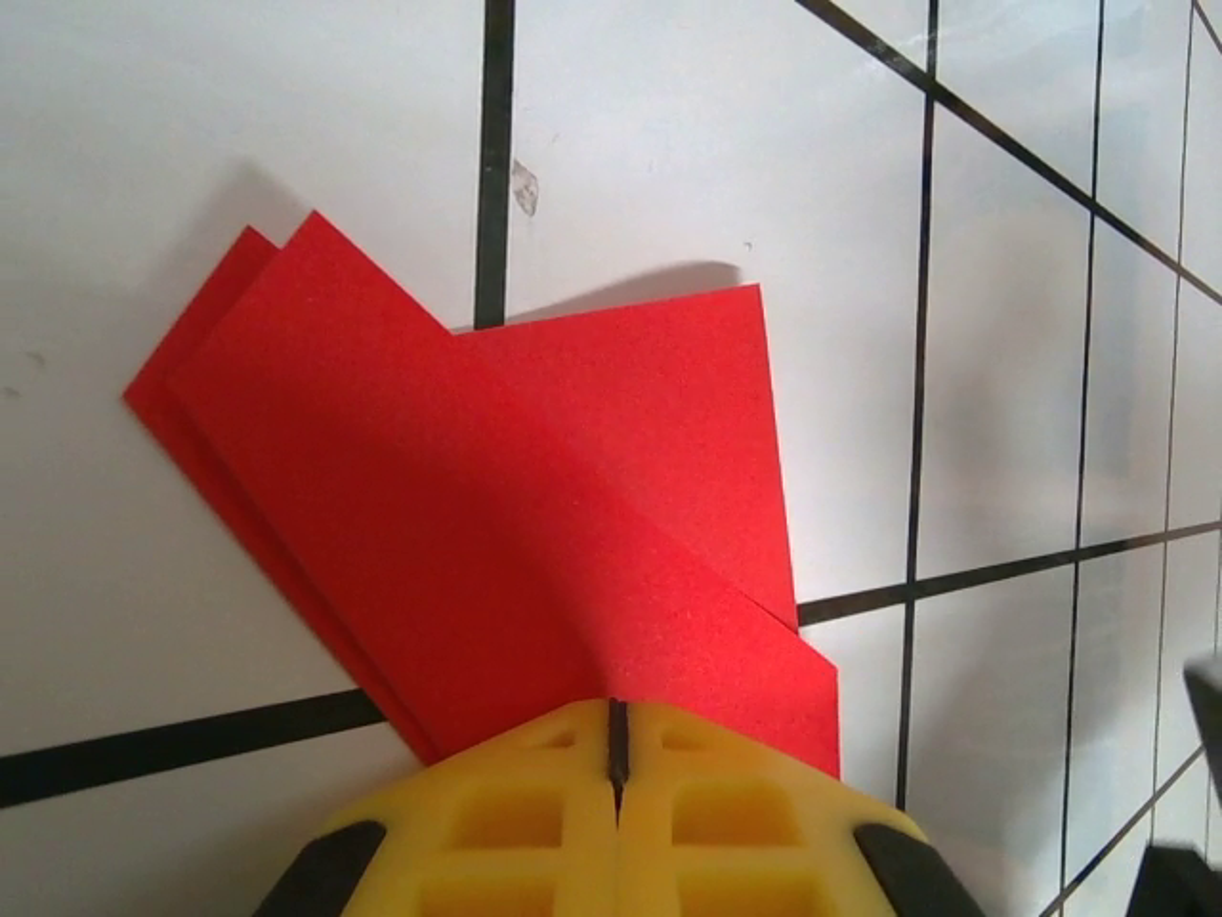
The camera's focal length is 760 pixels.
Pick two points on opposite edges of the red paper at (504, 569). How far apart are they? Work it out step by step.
True size ≈ 3.3 cm
Edges: (397, 692), (594, 468)
Apparent size = sqrt((594 - 397)^2 + (692 - 468)^2) = 298 px
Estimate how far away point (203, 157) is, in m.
0.064
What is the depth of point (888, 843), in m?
0.061
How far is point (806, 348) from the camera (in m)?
0.123
